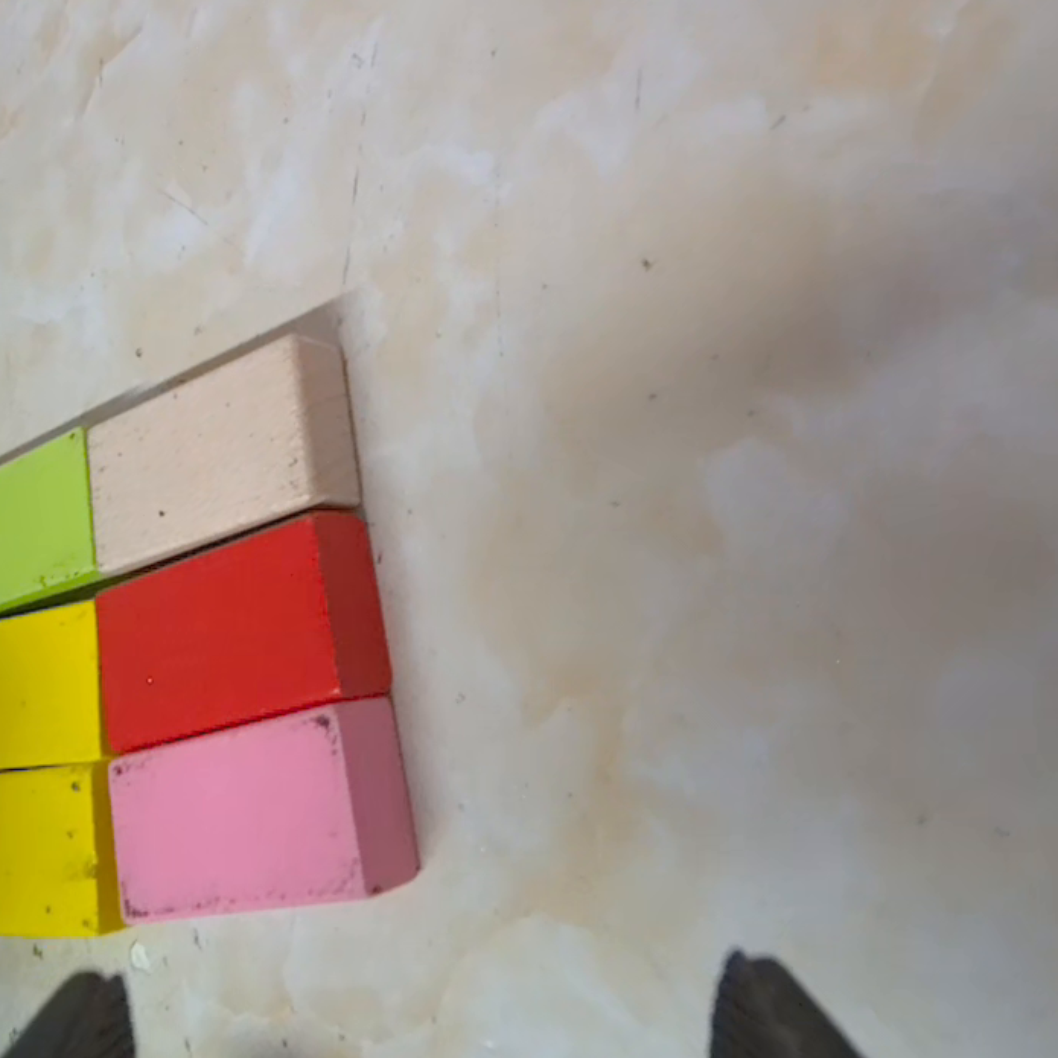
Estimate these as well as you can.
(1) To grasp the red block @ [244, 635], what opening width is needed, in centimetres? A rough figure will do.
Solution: 3 centimetres.
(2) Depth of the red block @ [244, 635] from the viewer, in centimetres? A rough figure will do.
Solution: 19 centimetres.
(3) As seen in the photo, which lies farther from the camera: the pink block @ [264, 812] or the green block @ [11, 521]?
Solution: The green block.
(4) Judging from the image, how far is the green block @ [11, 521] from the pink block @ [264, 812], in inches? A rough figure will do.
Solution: 4 inches.
